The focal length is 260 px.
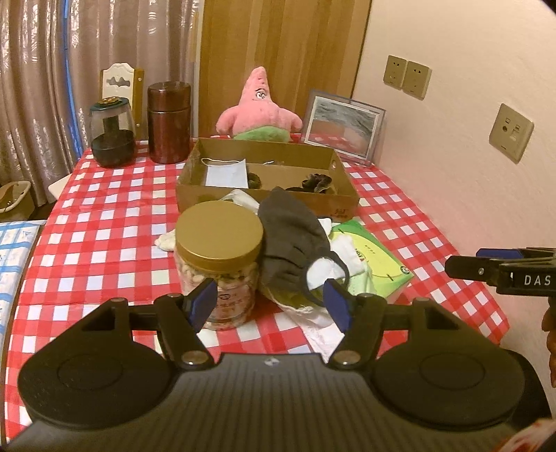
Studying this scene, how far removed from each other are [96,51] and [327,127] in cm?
140.2

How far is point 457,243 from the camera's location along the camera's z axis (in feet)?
1.550

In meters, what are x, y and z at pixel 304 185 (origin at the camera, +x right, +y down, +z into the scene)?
(0.072, -0.075, 0.557)

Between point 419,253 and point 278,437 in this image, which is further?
point 419,253

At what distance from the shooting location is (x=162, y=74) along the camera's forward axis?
1.219 meters

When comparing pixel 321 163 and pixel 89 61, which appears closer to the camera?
pixel 321 163

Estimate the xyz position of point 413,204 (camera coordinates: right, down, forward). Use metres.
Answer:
(0.360, -0.041, 0.586)

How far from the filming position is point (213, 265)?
0.235m

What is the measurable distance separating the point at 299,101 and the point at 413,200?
0.454m

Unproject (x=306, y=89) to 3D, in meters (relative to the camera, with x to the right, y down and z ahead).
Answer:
(0.110, -0.409, 0.735)

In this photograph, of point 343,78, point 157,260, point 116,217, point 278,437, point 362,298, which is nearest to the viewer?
point 278,437

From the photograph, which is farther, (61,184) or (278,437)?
(61,184)

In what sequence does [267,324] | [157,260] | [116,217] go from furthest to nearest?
[116,217] → [157,260] → [267,324]

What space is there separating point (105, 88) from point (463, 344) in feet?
4.842

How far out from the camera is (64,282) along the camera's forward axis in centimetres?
30.2

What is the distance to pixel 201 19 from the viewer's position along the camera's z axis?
514 millimetres

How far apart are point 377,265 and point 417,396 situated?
0.928 feet

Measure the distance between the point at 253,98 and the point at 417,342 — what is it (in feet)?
2.222

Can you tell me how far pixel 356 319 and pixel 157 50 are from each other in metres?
1.580

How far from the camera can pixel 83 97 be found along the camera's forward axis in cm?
112.7

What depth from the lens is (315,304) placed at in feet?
0.907

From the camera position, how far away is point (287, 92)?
2.378ft

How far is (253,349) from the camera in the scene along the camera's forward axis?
292mm
